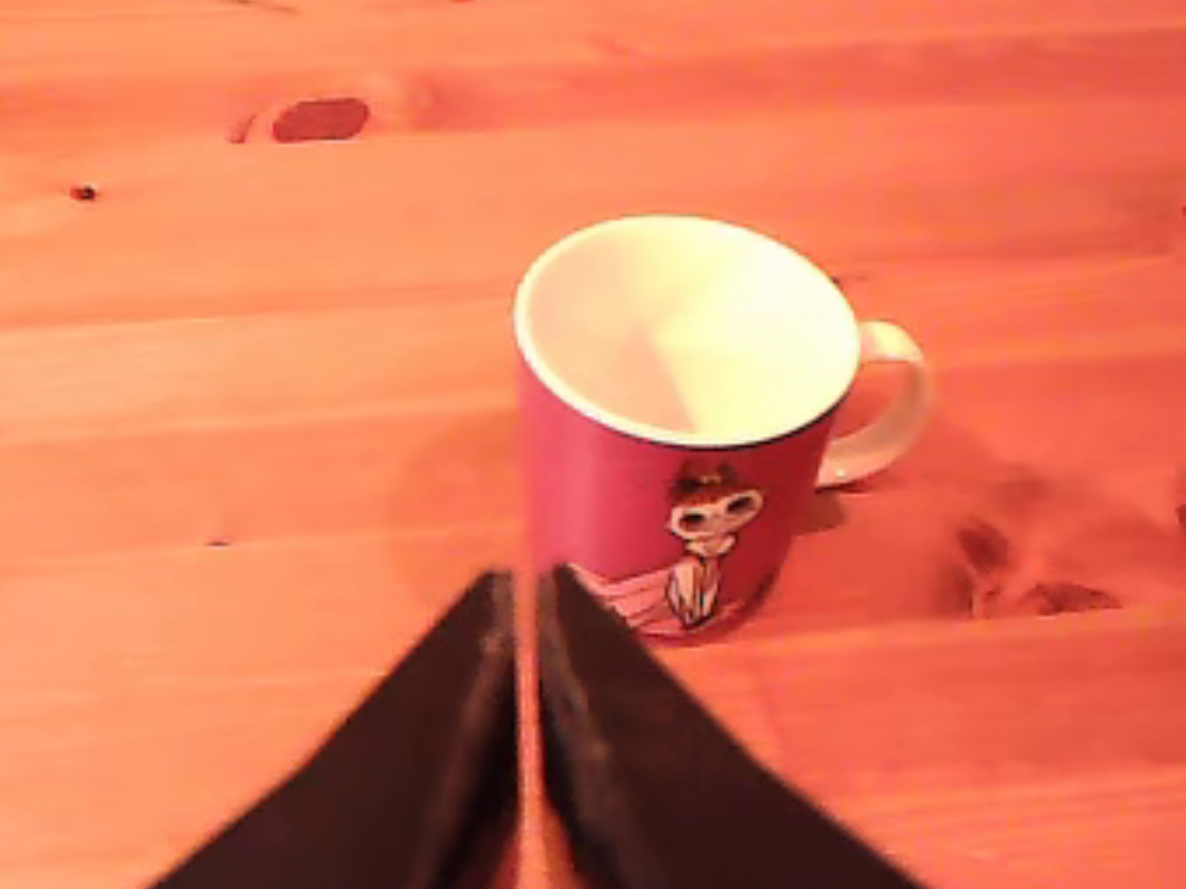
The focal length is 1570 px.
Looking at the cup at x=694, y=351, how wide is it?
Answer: roughly 3.4 inches
